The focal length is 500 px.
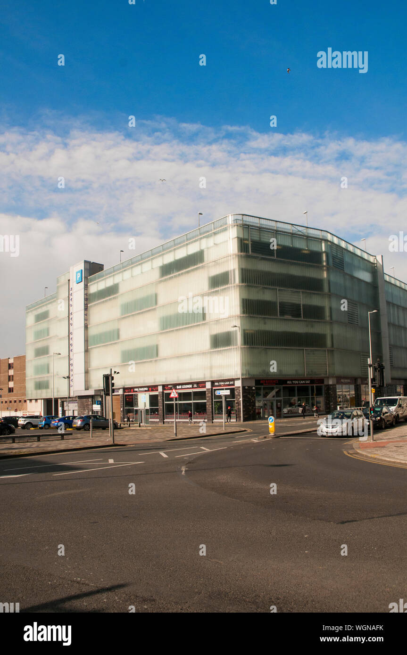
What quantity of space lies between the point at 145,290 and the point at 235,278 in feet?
53.4

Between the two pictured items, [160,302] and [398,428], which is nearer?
[398,428]

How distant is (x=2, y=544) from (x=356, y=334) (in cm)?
5945

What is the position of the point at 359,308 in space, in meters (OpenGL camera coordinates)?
(19.99, 2.45, -64.38)

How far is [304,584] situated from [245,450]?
54.6 feet

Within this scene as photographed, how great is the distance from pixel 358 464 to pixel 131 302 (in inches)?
2058

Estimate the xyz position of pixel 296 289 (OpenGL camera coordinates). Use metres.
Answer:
(10.19, 4.14, -54.69)

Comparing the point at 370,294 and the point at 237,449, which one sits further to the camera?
the point at 370,294

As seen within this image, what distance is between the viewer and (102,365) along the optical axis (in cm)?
7144

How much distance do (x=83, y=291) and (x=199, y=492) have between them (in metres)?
67.7

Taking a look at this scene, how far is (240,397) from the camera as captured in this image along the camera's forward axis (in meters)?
49.1

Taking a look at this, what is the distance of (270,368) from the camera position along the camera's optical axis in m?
51.3

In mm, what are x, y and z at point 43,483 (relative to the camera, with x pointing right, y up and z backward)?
(-4260, -4141, -13312)

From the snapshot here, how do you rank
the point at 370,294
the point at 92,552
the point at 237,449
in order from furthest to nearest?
1. the point at 370,294
2. the point at 237,449
3. the point at 92,552

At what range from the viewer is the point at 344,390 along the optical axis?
193 feet

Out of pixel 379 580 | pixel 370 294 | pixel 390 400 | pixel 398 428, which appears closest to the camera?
pixel 379 580

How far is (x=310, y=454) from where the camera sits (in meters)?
19.2

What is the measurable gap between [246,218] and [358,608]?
49048 millimetres

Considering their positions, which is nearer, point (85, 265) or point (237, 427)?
point (237, 427)

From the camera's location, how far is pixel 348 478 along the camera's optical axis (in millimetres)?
13016

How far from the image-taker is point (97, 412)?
71688mm

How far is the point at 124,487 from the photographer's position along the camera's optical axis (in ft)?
40.6

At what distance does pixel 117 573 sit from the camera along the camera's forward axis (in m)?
5.83
